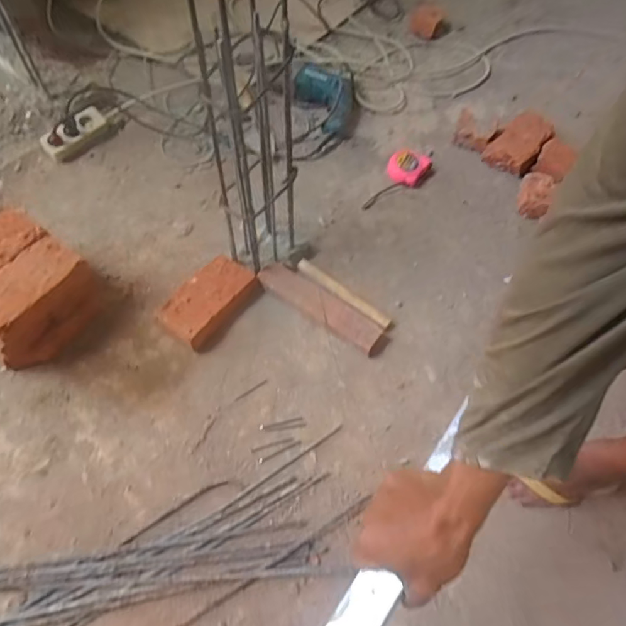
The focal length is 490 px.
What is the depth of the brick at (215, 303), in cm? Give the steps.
Endpoints: (243, 265), (175, 336)
Real size ≈ 19.7 cm
Apparent size = √((243 - 175)² + (336 - 265)²) = 98 px
Distance from the camera = focal length × real size / apparent size = 490 × 19.7 / 98 = 98.5 cm
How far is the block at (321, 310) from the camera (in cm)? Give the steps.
Endpoints: (264, 267), (381, 346)
Real size ≈ 28.3 cm
Apparent size = √((381 - 264)² + (346 - 267)²) = 141 px
Distance from the camera = focal length × real size / apparent size = 490 × 28.3 / 141 = 98.3 cm
